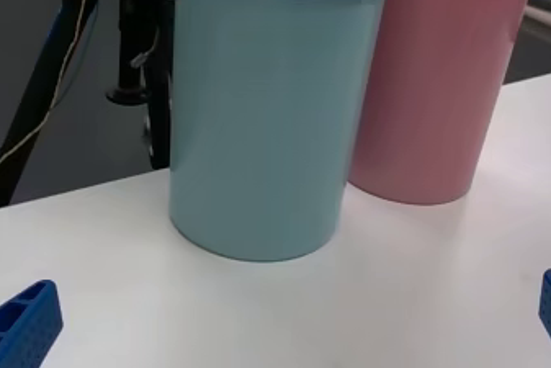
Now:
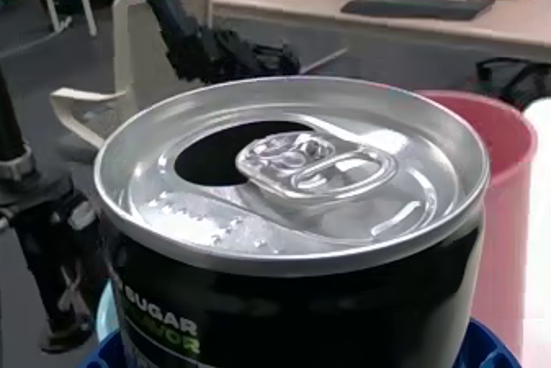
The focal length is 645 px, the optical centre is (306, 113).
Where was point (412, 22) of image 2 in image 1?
hidden
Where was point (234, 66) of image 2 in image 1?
out of view
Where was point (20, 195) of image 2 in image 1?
out of view
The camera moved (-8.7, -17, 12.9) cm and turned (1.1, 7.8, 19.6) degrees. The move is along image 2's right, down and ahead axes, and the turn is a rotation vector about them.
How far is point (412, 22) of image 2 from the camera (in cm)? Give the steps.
Match in image 1: hidden, so can't triangulate
Depth ≈ 179.8 cm
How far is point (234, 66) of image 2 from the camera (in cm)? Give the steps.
Match in image 1: out of view, so can't triangulate
Depth ≈ 68.5 cm
